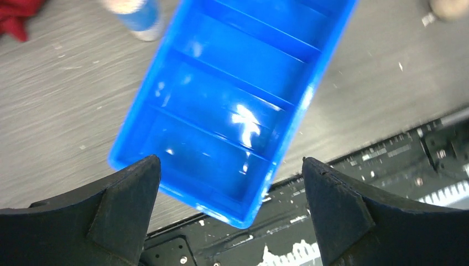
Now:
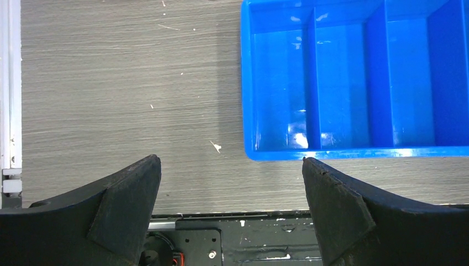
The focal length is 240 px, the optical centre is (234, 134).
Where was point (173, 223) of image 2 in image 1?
hidden
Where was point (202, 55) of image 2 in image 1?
[112, 84]
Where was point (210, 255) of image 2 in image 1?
[182, 261]
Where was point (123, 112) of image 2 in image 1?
[57, 162]
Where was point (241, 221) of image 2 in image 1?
[200, 221]
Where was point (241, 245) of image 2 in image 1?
[207, 242]
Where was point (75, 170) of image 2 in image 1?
hidden
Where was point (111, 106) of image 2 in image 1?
[43, 160]
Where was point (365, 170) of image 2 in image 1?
[293, 138]
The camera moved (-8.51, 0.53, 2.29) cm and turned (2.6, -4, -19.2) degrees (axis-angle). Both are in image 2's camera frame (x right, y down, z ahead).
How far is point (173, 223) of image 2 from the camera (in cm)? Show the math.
In image 1: hidden, so can't triangulate
Depth ≈ 36.4 cm
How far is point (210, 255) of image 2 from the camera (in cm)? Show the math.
In image 1: (182, 261)
Lens distortion: small
Corrected for the turn = (182, 261) rotated by (-2.6, 4, 19.2) degrees = (157, 251)
Disparity in x = 157 - 210 = -53 px
Pixels from centre = 157 - 234 = -77 px
Depth = (focal length · move right - pixels from centre · move ahead) / disparity = (240 · (-8.51) - (-77) · 2.29) / (-53) = (-2042.4 - (-176.33)) / (-53) = -1866.07 / (-53) = 35.2 cm
